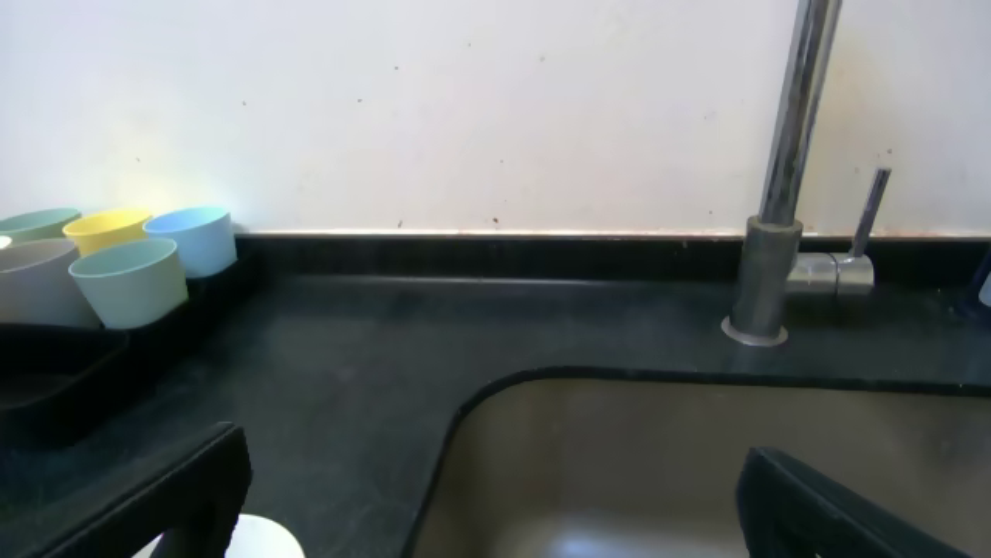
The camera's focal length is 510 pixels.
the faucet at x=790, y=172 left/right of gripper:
Right.
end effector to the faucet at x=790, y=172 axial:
27.4cm.
